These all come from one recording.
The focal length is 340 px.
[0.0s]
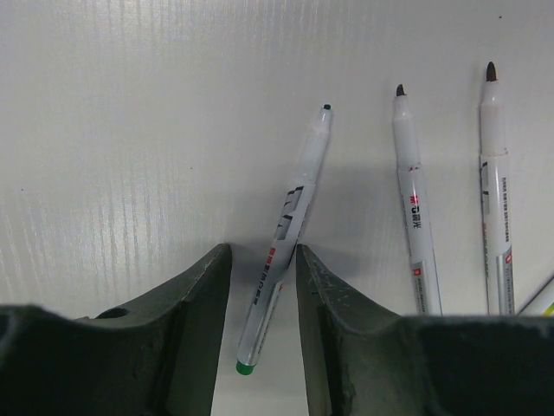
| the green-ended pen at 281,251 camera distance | 0.150 m |
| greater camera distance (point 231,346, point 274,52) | Point 231,346 |
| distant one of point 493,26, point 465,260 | Point 465,260 |
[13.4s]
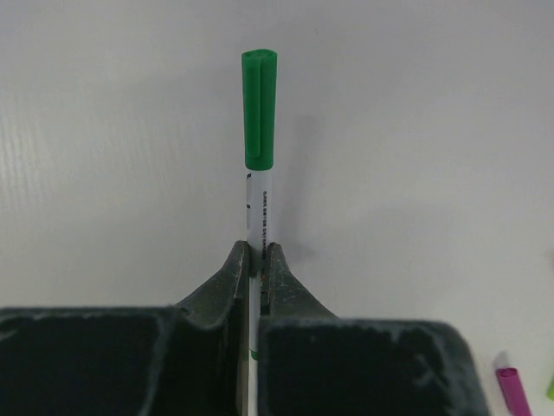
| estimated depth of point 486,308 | 0.219 m |
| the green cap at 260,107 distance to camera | 0.117 m |
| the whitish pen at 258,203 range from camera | 0.137 m |
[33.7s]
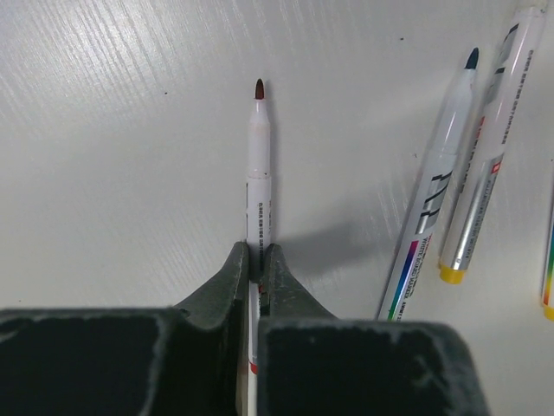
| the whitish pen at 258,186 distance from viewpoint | 0.134 m |
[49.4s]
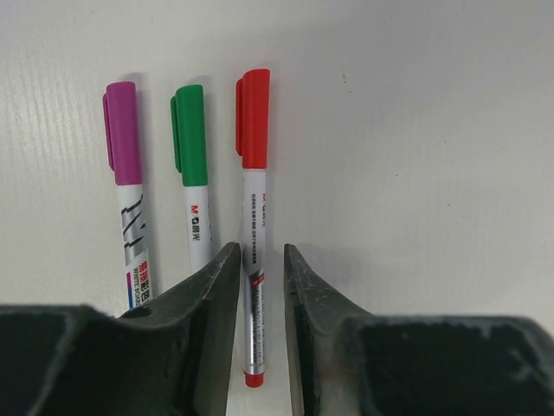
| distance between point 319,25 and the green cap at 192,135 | 0.075 m |
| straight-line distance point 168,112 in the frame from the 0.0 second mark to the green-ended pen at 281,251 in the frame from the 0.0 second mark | 0.074 m |
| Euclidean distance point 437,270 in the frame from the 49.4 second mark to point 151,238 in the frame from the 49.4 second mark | 0.138 m |
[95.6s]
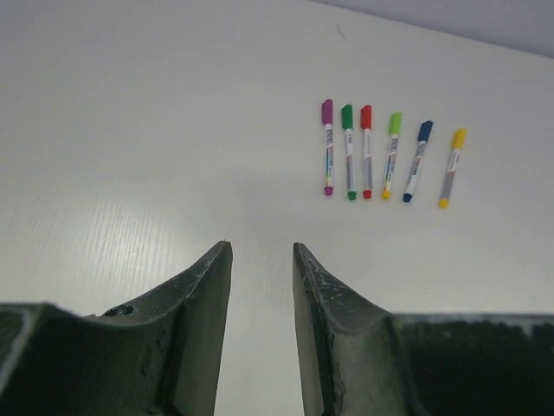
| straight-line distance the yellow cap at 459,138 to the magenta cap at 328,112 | 0.198 m |
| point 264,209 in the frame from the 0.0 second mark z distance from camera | 0.144 m |
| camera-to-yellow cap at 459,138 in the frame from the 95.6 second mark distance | 0.480 m |
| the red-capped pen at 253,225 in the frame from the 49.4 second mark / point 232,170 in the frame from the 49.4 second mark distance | 0.026 m |
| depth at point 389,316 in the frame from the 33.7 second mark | 0.149 m |
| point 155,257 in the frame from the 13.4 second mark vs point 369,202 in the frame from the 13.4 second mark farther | Point 369,202 in the frame from the 13.4 second mark |
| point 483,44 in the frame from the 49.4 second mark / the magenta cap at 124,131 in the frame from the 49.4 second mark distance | 0.168 m |
